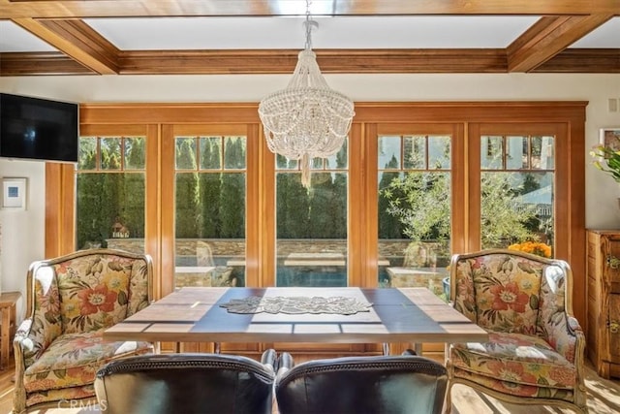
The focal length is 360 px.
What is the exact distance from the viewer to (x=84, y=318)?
2.50 metres

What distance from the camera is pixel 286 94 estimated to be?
197cm

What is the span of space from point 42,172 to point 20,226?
0.53 meters

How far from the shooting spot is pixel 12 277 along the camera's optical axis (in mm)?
3271

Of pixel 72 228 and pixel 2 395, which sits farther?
pixel 72 228

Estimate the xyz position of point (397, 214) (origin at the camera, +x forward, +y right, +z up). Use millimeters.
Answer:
(3312, 815, -72)

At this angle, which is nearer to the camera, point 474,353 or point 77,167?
point 474,353

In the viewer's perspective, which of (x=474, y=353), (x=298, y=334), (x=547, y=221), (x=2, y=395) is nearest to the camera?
(x=298, y=334)

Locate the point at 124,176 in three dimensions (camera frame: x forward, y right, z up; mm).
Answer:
(3348, -1742, 282)

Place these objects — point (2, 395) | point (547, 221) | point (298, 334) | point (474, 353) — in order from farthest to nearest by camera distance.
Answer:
point (547, 221) > point (2, 395) > point (474, 353) > point (298, 334)

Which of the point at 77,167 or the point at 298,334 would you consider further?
the point at 77,167

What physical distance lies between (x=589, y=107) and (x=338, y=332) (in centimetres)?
319

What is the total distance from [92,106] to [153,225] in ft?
4.02

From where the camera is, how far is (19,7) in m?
2.16

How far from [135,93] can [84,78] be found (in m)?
0.50

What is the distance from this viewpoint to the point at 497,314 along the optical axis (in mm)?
2520

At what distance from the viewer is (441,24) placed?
8.66 feet

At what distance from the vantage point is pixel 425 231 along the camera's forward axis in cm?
333

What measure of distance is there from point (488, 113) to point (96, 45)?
3.38 m

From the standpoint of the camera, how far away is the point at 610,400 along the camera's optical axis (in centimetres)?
253

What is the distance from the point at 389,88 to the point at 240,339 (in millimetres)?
2540

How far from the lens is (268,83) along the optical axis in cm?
327

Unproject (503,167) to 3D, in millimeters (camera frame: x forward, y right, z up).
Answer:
(3264, 1769, 364)
